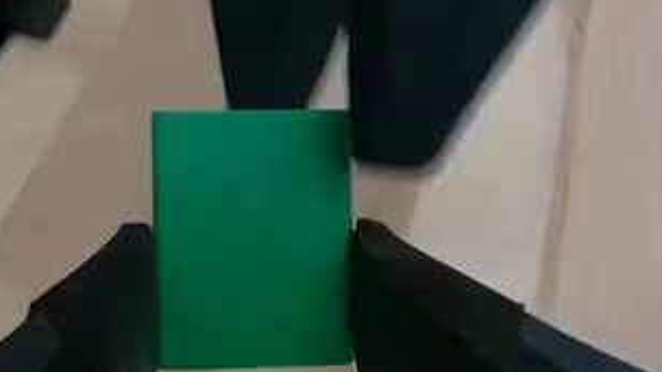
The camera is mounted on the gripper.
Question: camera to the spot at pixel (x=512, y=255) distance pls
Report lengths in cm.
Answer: 24.8 centimetres

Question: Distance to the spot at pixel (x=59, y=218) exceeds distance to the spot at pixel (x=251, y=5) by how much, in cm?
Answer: 11.5 centimetres

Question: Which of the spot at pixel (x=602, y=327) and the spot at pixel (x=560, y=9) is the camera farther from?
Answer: the spot at pixel (x=560, y=9)

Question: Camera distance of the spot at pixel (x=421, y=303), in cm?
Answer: 8.4 centimetres

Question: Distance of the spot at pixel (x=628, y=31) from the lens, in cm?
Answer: 30.4 centimetres

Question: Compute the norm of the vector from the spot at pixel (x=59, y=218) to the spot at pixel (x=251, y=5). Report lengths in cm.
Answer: 14.9 centimetres

